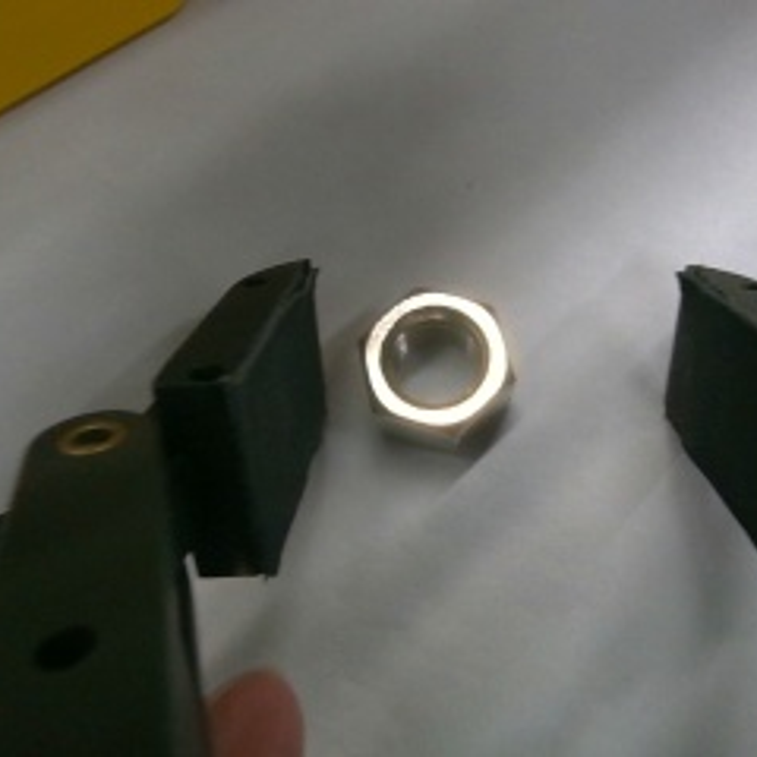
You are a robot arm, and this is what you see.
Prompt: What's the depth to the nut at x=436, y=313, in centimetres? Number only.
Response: 10.0

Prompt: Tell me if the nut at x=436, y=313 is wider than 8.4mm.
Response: Yes

